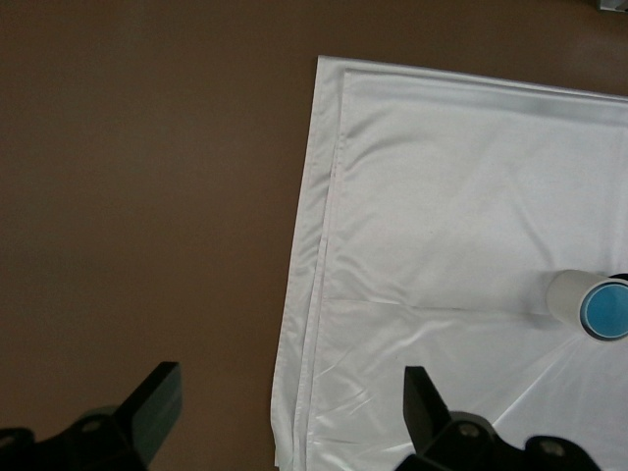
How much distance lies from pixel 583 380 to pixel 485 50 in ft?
1.808

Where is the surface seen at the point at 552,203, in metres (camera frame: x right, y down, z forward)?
(0.369, -0.057, 0.590)

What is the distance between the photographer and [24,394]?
2.101ft

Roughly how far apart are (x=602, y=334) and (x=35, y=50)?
3.049 feet

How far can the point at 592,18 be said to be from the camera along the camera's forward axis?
0.558m

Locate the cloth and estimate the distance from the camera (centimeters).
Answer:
(442, 196), 59.1 centimeters

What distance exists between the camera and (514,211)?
1.943 ft

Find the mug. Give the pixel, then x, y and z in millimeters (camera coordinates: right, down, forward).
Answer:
[561,293], at (370, 82, 571)

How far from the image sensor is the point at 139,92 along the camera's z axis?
583mm

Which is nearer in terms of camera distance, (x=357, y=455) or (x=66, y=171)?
(x=66, y=171)

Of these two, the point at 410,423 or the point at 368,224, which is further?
the point at 368,224

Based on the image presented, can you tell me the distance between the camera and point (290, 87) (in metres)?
0.578

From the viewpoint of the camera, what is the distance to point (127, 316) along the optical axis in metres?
0.622

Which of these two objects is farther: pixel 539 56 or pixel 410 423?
pixel 539 56

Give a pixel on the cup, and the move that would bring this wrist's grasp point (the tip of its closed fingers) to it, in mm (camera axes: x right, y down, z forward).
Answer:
(606,312), offset (411, 39, 357)

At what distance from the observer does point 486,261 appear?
0.602 meters

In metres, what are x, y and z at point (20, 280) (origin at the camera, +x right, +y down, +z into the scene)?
(-0.487, 0.066, 0.617)

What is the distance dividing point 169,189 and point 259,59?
0.245 meters

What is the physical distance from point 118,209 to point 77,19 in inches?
11.46

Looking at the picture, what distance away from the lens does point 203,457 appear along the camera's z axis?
650 millimetres
